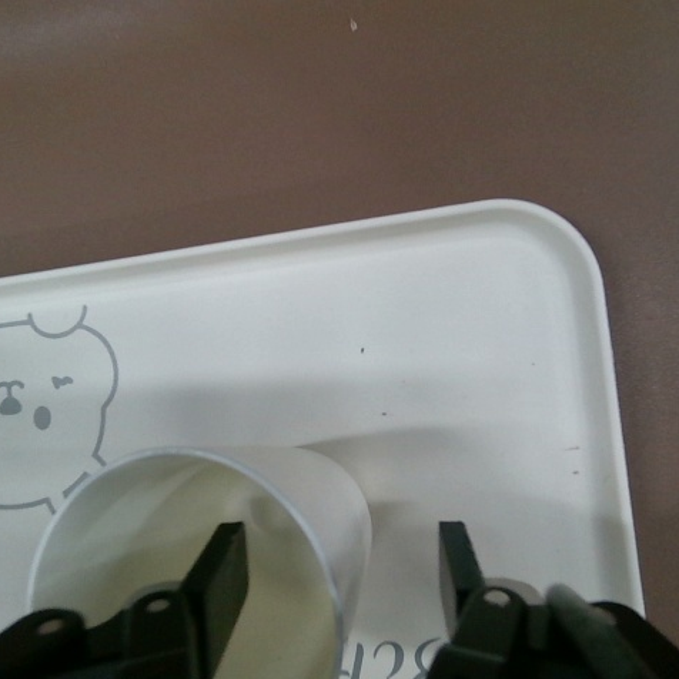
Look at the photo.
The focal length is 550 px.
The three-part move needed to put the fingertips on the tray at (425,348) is 30 millimetres right, 54 millimetres up and 40 millimetres forward.
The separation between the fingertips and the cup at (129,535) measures 59 millimetres.
